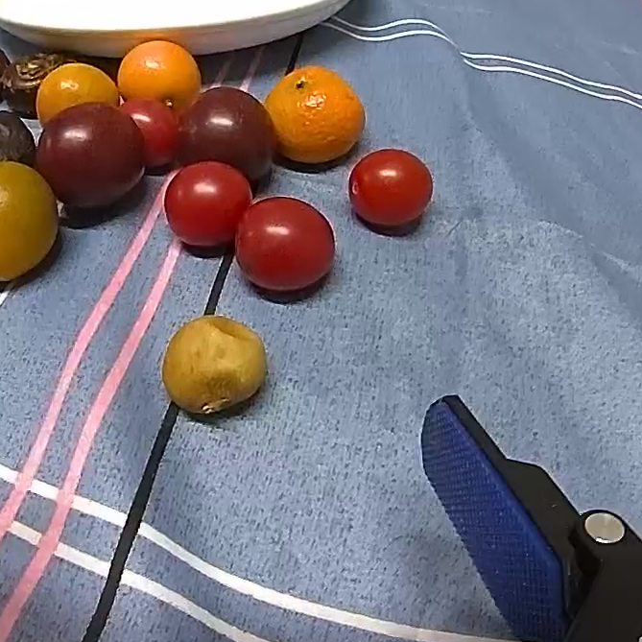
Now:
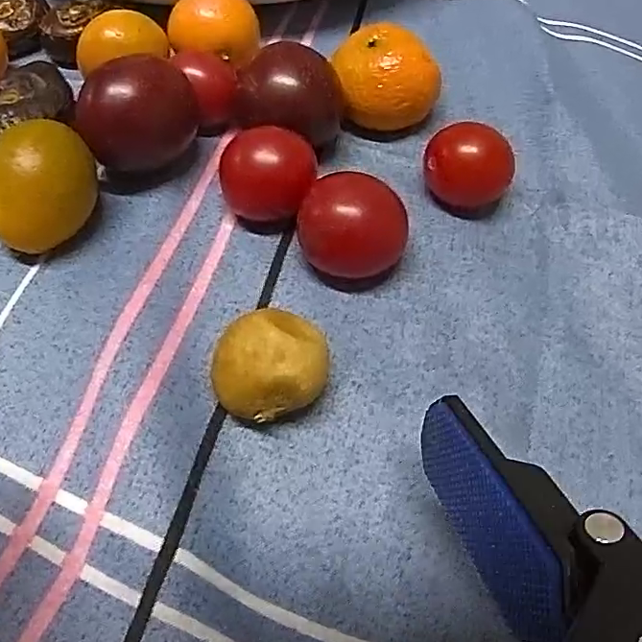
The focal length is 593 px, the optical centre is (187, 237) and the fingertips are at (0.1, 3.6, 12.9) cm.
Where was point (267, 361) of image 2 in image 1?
[209, 358]
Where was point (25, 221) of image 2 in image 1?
out of view
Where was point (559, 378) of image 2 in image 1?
[481, 368]
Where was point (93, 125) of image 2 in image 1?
[52, 167]
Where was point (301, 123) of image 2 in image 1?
[237, 159]
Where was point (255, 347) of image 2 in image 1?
[198, 348]
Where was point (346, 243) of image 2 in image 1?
[279, 260]
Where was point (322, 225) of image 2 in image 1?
[257, 245]
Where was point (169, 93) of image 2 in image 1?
[119, 137]
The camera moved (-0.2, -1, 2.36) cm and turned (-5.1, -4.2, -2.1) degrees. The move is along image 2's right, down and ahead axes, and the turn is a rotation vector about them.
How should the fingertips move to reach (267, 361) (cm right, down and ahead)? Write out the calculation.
Same point in image 1: (209, 358)
Lens distortion: small
Without the rotation = (209, 358) rotated by (5.1, 4.2, 2.1) degrees = (249, 306)
Shift in y = 306 - 361 = -55 px
Pixels from centre = 306 - 237 = 69 px
Depth = (focal length * move down - pixels from centre * move ahead) / shift = (593 * (-1) - 69 * 2.36) / (-55) = (-593 - 162.84) / (-55) = -755.84 / (-55) = 13.7 cm
Right of the camera = (x - centre x) * depth / focal length = (267 - 187) * 13.7 / 593 = 1.8 cm
Down from the camera = (y - centre y) * depth / focal length = (361 - 237) * 13.7 / 593 = 2.9 cm
Offset = (right, down, depth) - fingertips = (1.8, 2.9, 13.7) - (0.1, 3.6, 12.9) = (1.7, -0.7, 0.8) cm
Between the fingers? maybe
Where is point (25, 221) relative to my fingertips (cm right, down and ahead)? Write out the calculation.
Same point in image 1: out of view, so can't triangulate
Estimated depth: about 17.1 cm
Right of the camera = (x - centre x) * depth / focal length = (25 - 187) * 17.1 / 593 = -4.7 cm
Down from the camera = (y - centre y) * depth / focal length = (221 - 237) * 17.1 / 593 = -0.5 cm
Offset = (right, down, depth) - fingertips = (-4.7, -0.5, 17.1) - (0.1, 3.6, 12.9) = (-4.8, -4.1, 4.2) cm
Between the fingers? no
